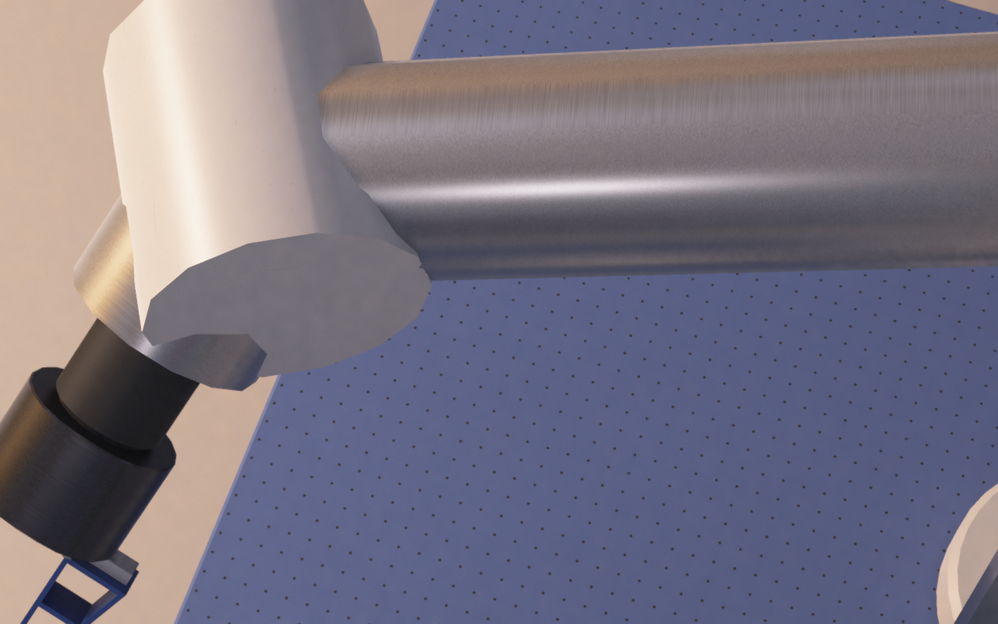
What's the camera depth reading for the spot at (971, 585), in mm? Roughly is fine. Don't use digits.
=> one thousand one hundred thirteen millimetres
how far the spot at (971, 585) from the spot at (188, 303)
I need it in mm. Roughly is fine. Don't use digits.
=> four hundred seventy-two millimetres
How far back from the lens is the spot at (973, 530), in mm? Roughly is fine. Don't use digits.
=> one thousand one hundred twenty-six millimetres
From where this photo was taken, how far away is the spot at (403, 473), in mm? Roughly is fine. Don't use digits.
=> one thousand one hundred sixty-nine millimetres
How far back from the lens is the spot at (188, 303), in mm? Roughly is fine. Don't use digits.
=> eight hundred twelve millimetres
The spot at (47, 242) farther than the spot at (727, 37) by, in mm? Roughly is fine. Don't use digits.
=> seven hundred eighty-nine millimetres
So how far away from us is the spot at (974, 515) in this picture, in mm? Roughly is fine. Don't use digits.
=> one thousand one hundred thirty millimetres
